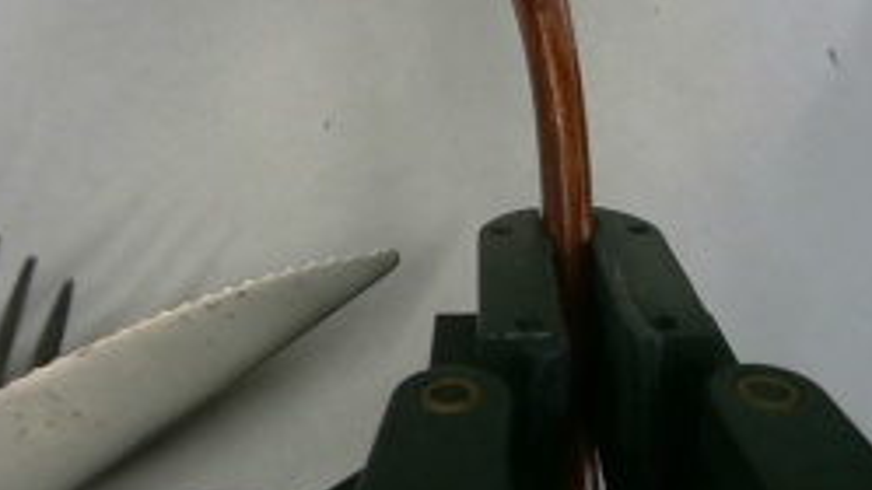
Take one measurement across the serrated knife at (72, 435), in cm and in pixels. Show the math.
Physical size ≈ 1.6 cm
Edges: (33, 371), (95, 473)
Size in the image = √((95 − 33)² + (473 − 371)²) = 119 px
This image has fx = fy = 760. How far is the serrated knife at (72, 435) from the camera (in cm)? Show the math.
Distance = focal length × physical size / size in the image = 760 × 1.6 / 119 = 10.2 cm
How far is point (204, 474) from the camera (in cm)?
12.0
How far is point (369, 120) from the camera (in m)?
0.133
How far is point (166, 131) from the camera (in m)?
0.127
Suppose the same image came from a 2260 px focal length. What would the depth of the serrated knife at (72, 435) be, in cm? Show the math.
Distance = focal length × physical size / size in the image = 2260 × 1.6 / 119 = 30.4 cm
